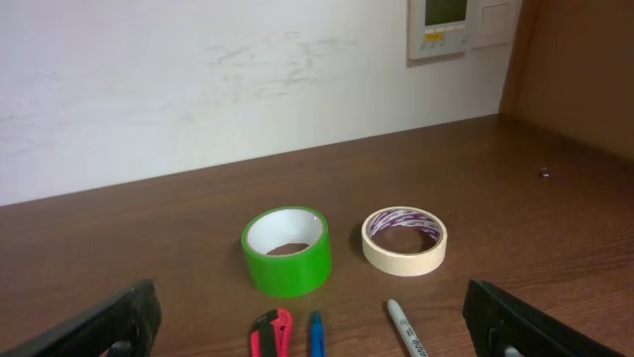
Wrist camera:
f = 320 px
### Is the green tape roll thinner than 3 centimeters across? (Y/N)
N.

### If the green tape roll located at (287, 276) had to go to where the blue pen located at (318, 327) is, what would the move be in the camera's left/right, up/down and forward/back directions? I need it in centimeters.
Right by 2.9 centimeters, down by 3.5 centimeters, back by 3.1 centimeters.

